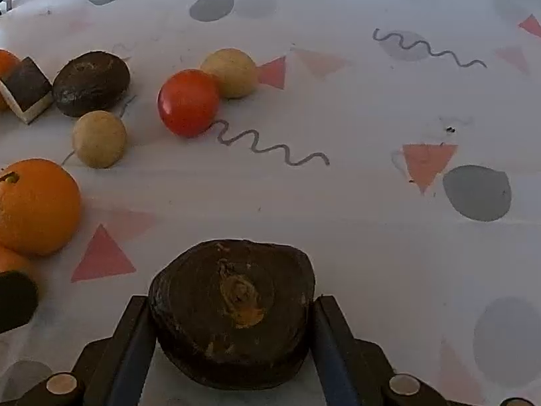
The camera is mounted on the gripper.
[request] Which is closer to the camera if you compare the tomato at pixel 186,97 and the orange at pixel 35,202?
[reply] The orange is in front.
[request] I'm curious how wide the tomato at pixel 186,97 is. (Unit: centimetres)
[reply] roughly 2.7 cm
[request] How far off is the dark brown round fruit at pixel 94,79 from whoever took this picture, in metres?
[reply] It's about 0.195 m away.
